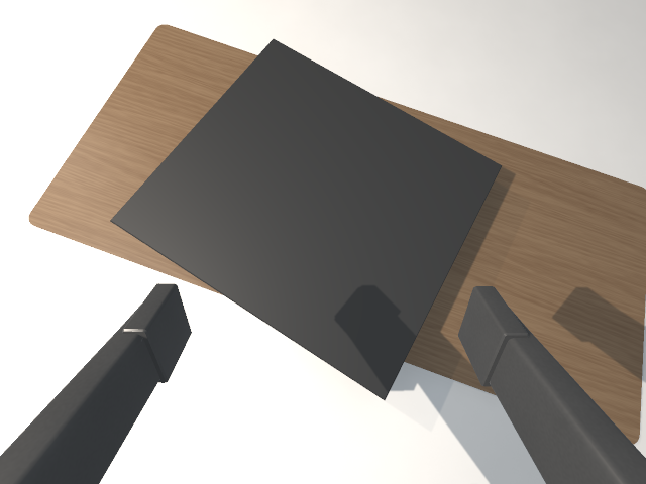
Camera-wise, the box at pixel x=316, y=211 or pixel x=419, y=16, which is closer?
I'd say the box at pixel x=316, y=211.

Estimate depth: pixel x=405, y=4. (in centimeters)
Pixel x=405, y=4 sits about 30.9cm away.

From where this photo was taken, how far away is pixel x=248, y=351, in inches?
Around 8.3in.

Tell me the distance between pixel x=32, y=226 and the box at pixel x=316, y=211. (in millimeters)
roughly 207mm

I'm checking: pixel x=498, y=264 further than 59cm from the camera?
No

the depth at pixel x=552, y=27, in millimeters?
About 314mm from the camera.

